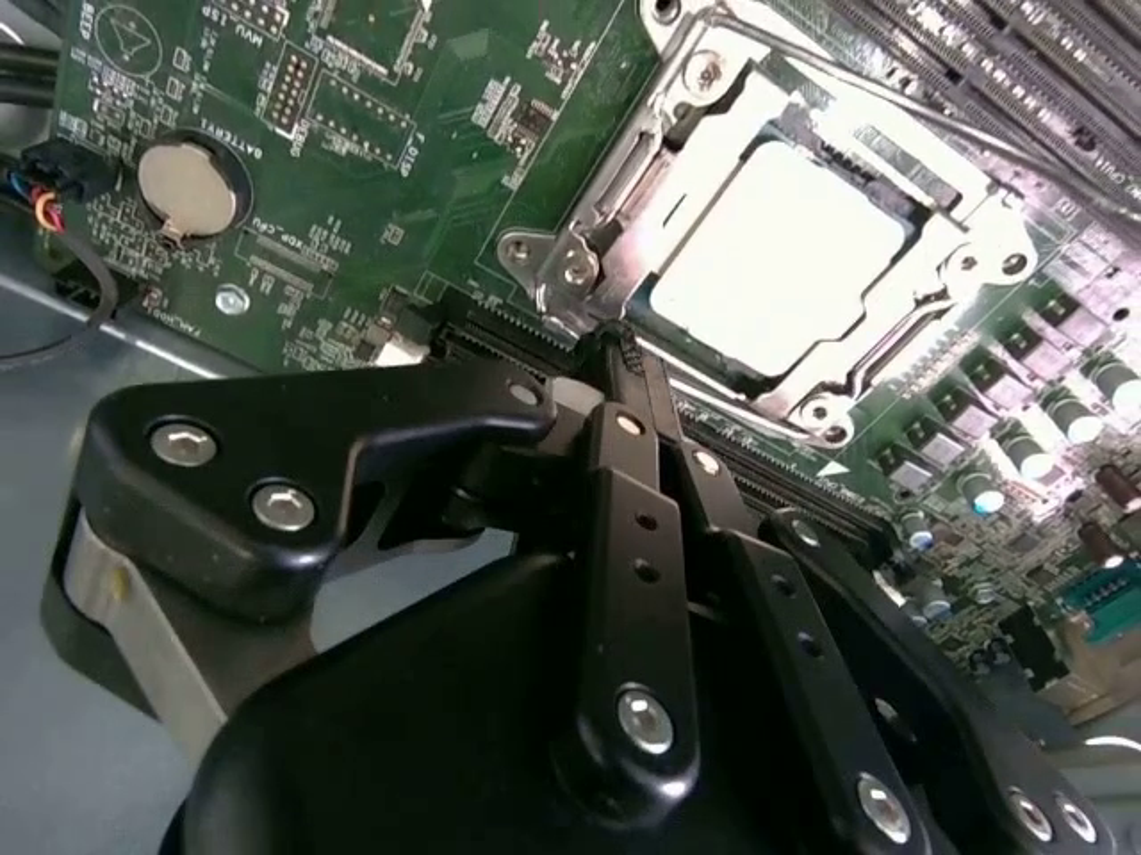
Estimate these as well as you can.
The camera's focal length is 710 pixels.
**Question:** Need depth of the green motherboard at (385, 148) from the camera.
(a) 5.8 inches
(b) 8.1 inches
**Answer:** a

